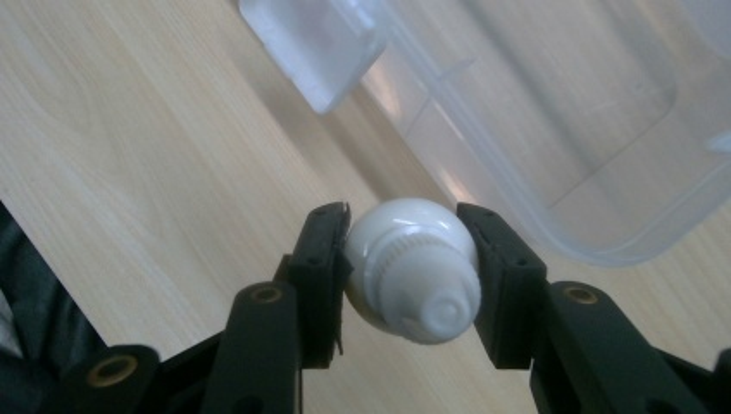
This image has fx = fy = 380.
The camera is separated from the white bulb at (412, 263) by 7.3cm.
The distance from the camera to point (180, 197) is 22.2cm.
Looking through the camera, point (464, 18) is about 23.7cm away.
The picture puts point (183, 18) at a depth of 22.6cm.
